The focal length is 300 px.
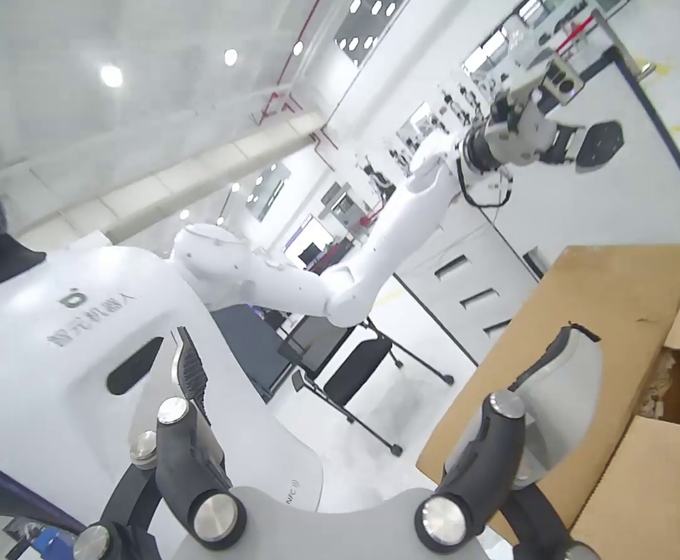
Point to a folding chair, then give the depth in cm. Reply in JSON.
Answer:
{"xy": [355, 361], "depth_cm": 142.1}

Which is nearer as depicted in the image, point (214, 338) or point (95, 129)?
point (214, 338)

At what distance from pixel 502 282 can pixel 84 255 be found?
84.6 cm

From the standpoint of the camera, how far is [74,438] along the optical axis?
0.745 feet

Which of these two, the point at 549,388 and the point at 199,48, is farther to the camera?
the point at 199,48

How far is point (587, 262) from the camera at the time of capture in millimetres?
324

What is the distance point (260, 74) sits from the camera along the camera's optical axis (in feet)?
15.351

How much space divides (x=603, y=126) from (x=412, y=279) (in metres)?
0.623

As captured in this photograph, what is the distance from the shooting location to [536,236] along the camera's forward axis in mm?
708

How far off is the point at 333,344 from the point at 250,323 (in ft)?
4.911

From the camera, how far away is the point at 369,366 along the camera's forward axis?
52.09 inches

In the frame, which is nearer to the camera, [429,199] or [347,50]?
[429,199]

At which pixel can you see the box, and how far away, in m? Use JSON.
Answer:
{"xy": [633, 301], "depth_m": 0.256}

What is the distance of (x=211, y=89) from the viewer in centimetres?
432.5

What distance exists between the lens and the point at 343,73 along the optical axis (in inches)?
189.07

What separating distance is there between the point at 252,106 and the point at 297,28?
4.246ft

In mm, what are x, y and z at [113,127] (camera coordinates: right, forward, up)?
(-2787, 3723, 1857)

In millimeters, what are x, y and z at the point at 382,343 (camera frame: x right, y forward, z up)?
(194, 1383, -317)

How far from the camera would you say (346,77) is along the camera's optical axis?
480.3cm
